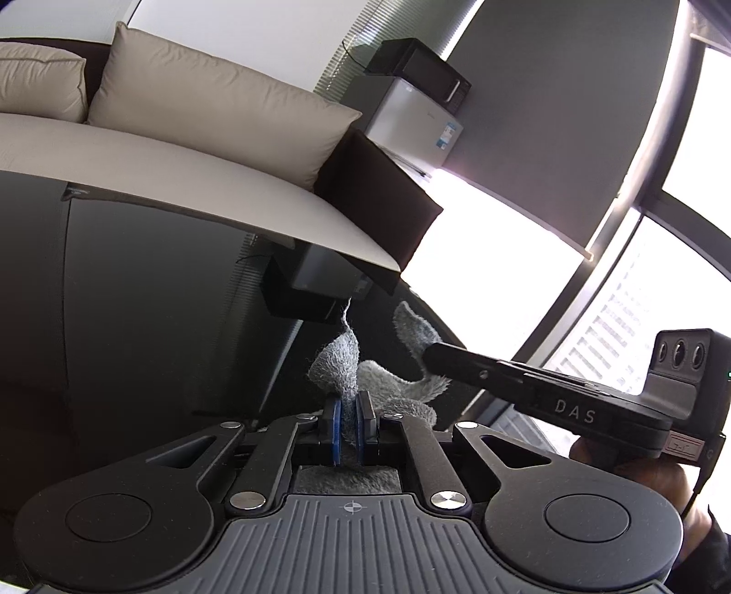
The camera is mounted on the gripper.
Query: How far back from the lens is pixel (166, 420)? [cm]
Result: 17.6 cm
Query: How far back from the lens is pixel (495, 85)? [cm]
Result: 131.3 cm
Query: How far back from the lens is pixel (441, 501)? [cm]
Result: 6.0 cm
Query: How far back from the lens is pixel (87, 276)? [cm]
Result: 22.4 cm
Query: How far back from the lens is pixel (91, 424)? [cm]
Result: 14.2 cm
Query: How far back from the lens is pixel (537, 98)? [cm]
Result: 112.6 cm
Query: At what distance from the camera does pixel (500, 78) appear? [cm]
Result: 128.7 cm
